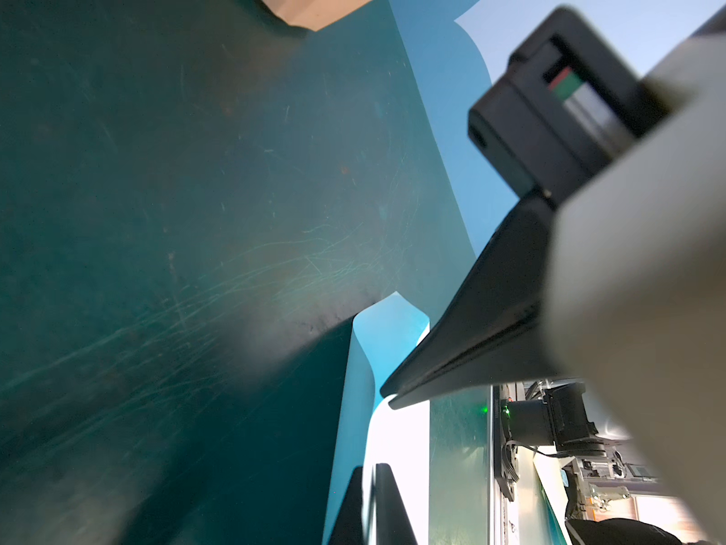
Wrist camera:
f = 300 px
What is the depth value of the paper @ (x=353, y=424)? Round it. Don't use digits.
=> fourteen centimetres
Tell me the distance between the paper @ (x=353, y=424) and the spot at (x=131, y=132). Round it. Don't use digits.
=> fourteen centimetres
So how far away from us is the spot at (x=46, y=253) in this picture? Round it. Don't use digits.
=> eight centimetres
